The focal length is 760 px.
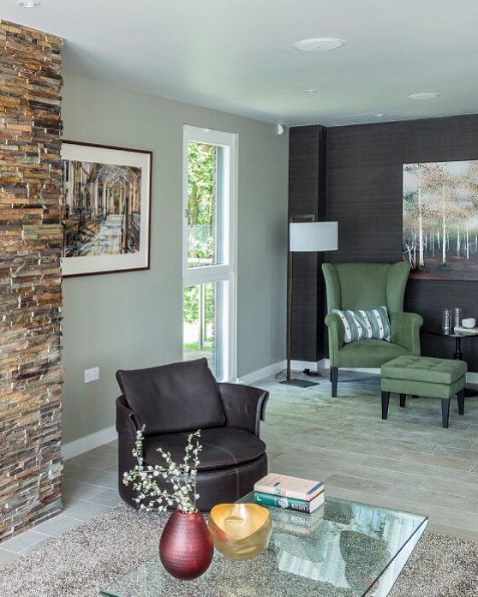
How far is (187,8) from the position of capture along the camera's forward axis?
11.1 ft

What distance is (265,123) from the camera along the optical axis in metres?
7.30

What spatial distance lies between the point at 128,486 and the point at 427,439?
247 centimetres

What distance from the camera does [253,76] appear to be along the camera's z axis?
4.98 metres

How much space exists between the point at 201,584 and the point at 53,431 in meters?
1.67

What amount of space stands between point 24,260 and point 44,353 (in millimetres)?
505

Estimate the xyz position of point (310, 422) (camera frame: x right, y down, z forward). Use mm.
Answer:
(549, 960, 5931)

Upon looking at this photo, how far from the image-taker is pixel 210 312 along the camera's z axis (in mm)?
6627

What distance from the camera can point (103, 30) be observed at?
371 cm

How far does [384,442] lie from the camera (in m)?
5.45

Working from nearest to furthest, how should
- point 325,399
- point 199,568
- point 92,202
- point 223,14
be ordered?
1. point 199,568
2. point 223,14
3. point 92,202
4. point 325,399

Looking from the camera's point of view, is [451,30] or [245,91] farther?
[245,91]

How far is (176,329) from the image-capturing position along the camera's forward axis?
6.03 m

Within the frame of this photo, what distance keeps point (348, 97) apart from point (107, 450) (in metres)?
3.21

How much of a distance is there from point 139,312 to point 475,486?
8.38 ft

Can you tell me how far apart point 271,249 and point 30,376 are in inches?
163

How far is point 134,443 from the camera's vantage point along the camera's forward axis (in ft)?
12.8

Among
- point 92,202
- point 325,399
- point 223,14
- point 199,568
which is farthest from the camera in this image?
point 325,399

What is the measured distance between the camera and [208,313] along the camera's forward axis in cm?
660

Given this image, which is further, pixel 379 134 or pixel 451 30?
pixel 379 134

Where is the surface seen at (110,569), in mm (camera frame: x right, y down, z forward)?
(-573, 1200, 3356)

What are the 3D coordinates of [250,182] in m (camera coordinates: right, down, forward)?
(0.11, -1.08, 7.06)
